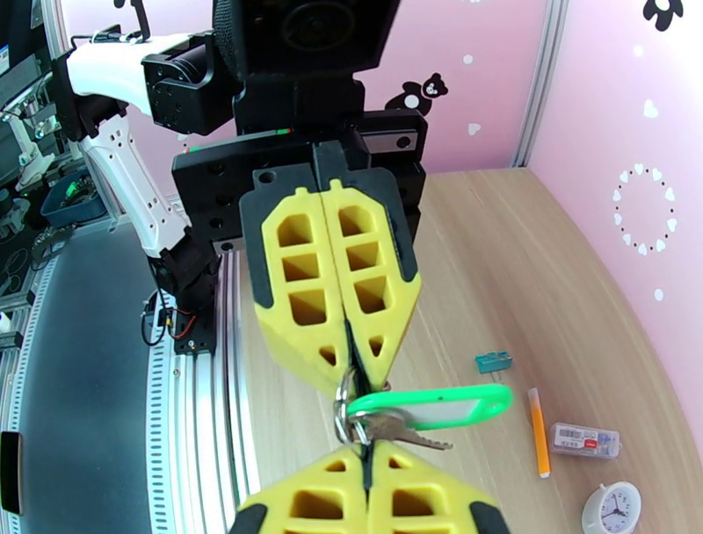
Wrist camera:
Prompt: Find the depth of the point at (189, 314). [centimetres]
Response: About 52.0 cm from the camera.

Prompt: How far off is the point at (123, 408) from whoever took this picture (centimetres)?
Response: The depth is 43.4 cm.

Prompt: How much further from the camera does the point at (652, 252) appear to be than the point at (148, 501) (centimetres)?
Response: 17.8 cm more distance.

